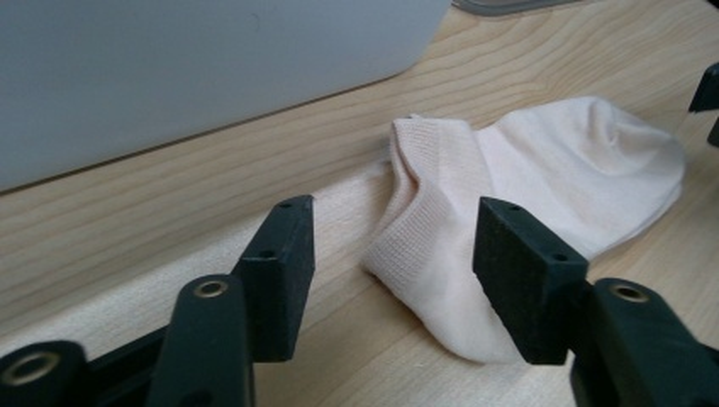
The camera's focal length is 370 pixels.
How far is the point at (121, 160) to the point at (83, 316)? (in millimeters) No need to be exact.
54
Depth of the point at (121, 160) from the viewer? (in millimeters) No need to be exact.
130
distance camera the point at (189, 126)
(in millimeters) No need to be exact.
133
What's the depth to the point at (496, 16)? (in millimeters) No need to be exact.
254
